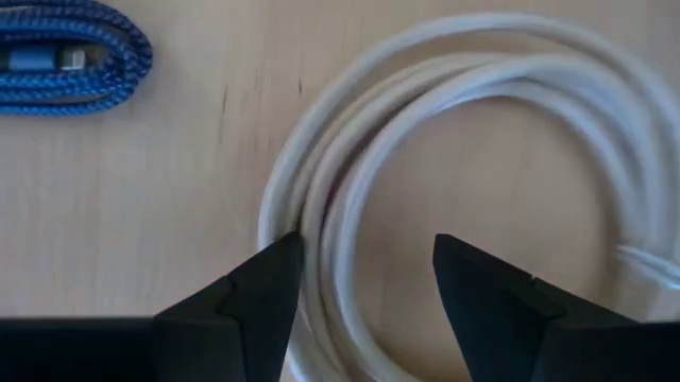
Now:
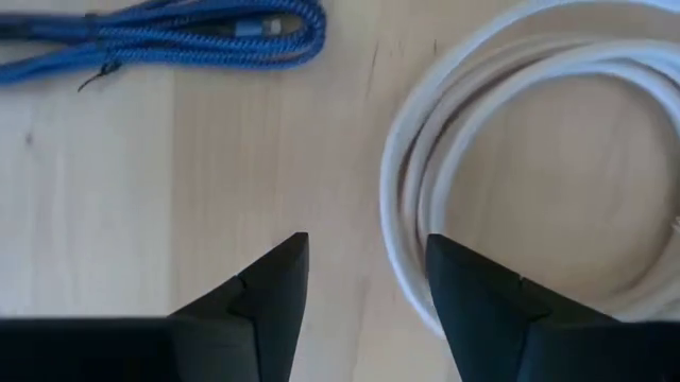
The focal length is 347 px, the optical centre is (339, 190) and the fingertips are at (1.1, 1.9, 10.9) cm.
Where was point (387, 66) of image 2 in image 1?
[240, 110]
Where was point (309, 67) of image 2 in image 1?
[128, 111]
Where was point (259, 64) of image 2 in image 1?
[48, 107]
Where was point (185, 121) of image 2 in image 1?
out of view
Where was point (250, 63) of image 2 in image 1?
[32, 106]
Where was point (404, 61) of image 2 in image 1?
[263, 103]
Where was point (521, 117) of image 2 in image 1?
[420, 150]
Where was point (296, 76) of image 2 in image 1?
[110, 124]
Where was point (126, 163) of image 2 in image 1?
out of view
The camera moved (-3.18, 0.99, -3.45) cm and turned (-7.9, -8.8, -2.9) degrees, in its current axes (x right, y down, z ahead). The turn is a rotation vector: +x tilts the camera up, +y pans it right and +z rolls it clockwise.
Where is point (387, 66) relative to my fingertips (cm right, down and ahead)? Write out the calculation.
Match in image 1: (240, 110)
Lens distortion: small
Corrected for the turn = (240, 110) rotated by (7.9, 8.8, 2.9) degrees = (298, 57)
Parallax in x = 298 − 387 = -89 px
Pixels from centre = 298 − 339 = -41 px
Depth = (focal length × move right − pixels from centre × move ahead) / parallax = (347 × (-3.18) − (-41) × (-3.45)) / (-89) = (-1103.46 − 141.45) / (-89) = -1244.91 / (-89) = 14.0 cm
Right of the camera = (x − centre x) × depth / focal length = (387 − 339) × 14.0 / 347 = 1.9 cm
Down from the camera = (y − centre y) × depth / focal length = (66 − 190) × 14.0 / 347 = -5.0 cm
Offset = (right, down, depth) − fingertips = (1.9, -5.0, 14.0) − (1.1, 1.9, 10.9) = (0.8, -6.9, 3.1) cm
Between the fingers? no
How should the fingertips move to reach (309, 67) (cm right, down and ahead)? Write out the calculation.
Match in image 1: (128, 111)
Lens distortion: small
Corrected for the turn = (128, 111) rotated by (7.9, 8.8, 2.9) degrees = (193, 58)
Parallax in x = 193 − 309 = -116 px
Pixels from centre = 193 − 339 = -146 px
Depth = (focal length × move right − pixels from centre × move ahead) / parallax = (347 × (-3.18) − (-146) × (-3.45)) / (-116) = (-1103.46 − 503.7) / (-116) = -1607.16 / (-116) = 13.9 cm
Right of the camera = (x − centre x) × depth / focal length = (309 − 339) × 13.9 / 347 = -1.2 cm
Down from the camera = (y − centre y) × depth / focal length = (67 − 190) × 13.9 / 347 = -4.9 cm
Offset = (right, down, depth) − fingertips = (-1.2, -4.9, 13.9) − (1.1, 1.9, 10.9) = (-2.3, -6.8, 3.0) cm
Between the fingers? no
